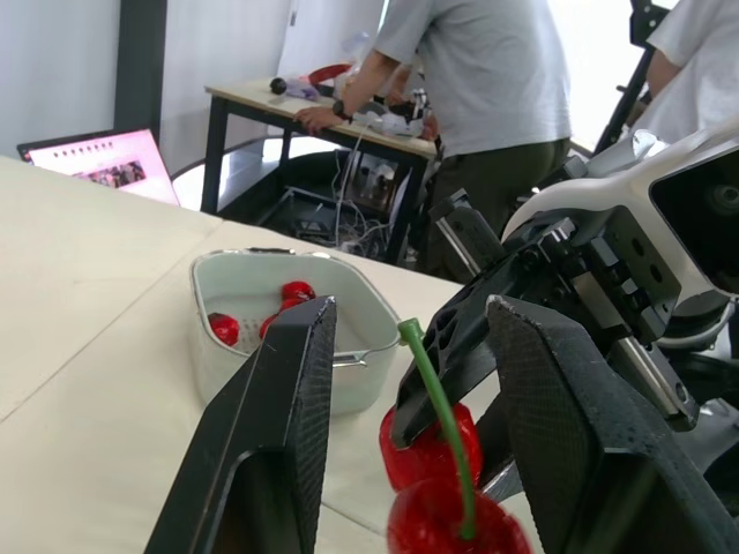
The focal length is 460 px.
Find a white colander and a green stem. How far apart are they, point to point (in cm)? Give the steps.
White colander: pixel (237, 352), depth ≈ 28.2 cm
Green stem: pixel (435, 404), depth ≈ 9.8 cm
Gap in the image plane ≈ 9.9 cm
Depth gap = 28.2 - 9.8 = 18.4 cm
Straight-line distance = √(gap in the image plane² + depth gap²) = √(9.9² + 18.4²) = 20.9 cm
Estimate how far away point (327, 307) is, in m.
0.09
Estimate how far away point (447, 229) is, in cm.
15.6
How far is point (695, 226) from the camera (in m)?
0.13
